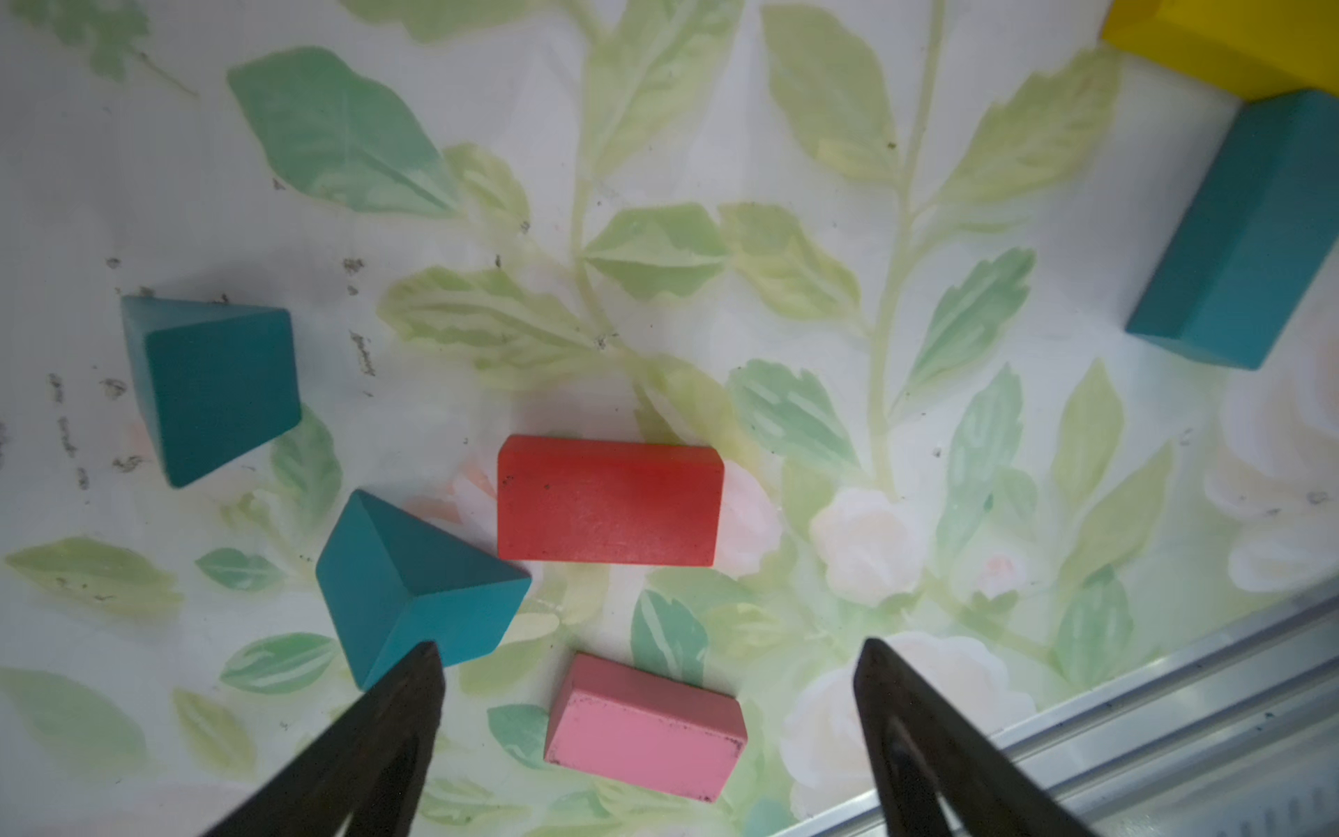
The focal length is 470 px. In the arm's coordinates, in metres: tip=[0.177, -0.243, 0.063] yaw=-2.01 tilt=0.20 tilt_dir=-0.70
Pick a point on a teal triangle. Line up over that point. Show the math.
Teal triangle: at (418, 587)
Spot straight below the gripper: (648, 554)
Gap right in the picture ≈ -0.059 m
Gap up in the picture ≈ 0.001 m
Picture right, in the arm's axes = (cos(yaw), sin(yaw)) = (cos(-2.01), sin(-2.01)) = (-0.425, -0.905)
Picture up, in the arm's axes = (-sin(yaw), cos(yaw)) = (0.905, -0.425)
Move = gap right · picture right + gap up · picture up = -0.059 · (-0.425, -0.905) + 0.001 · (0.905, -0.425) = (0.026, 0.053) m
Goal = tip + move = (0.177, -0.243) + (0.026, 0.053) = (0.203, -0.190) m
Length of the move = √(0.026² + 0.053²) = 0.059 m
Lined up before moving (within 0.02 m)? 0.059 ≥ 0.02, so no
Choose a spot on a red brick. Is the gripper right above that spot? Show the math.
Red brick: at (608, 499)
Spot straight below the gripper: (648, 554)
Gap right in the picture ≈ -0.011 m
Gap up in the picture ≈ 0.017 m
Picture right, in the arm's axes = (cos(yaw), sin(yaw)) = (cos(-2.01), sin(-2.01)) = (-0.425, -0.905)
Picture up, in the arm's axes = (-sin(yaw), cos(yaw)) = (0.905, -0.425)
Move = gap right · picture right + gap up · picture up = -0.011 · (-0.425, -0.905) + 0.017 · (0.905, -0.425) = (0.020, 0.003) m
Goal = tip + move = (0.177, -0.243) + (0.020, 0.003) = (0.197, -0.240) m
Length of the move = √(0.020² + 0.003²) = 0.02022 m
Lined up (within 0.02 m)? 0.02022 ≥ 0.02, so no
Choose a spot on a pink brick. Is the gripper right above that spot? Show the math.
Pink brick: at (644, 728)
Spot straight below the gripper: (648, 554)
Gap right in the picture ≈ -0.002 m
Gap up in the picture ≈ -0.055 m
Picture right, in the arm's axes = (cos(yaw), sin(yaw)) = (cos(-2.01), sin(-2.01)) = (-0.425, -0.905)
Picture up, in the arm's axes = (-sin(yaw), cos(yaw)) = (0.905, -0.425)
Move = gap right · picture right + gap up · picture up = -0.002 · (-0.425, -0.905) + (-0.055) · (0.905, -0.425) = (-0.049, 0.025) m
Goal = tip + move = (0.177, -0.243) + (-0.049, 0.025) = (0.128, -0.218) m
Length of the move = √((-0.049)² + 0.025²) = 0.055 m
Lined up (within 0.02 m)? 0.055 ≥ 0.02, so no
